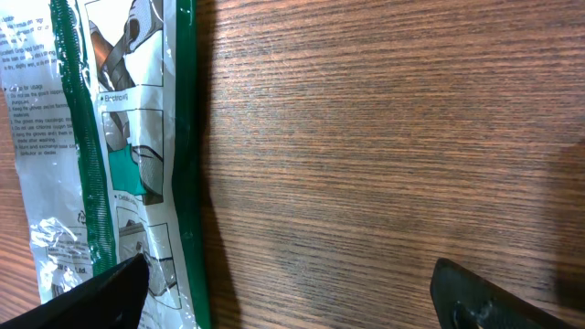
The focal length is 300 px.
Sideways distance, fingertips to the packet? Left by 8.7 centimeters.
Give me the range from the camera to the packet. 13.3 centimeters.
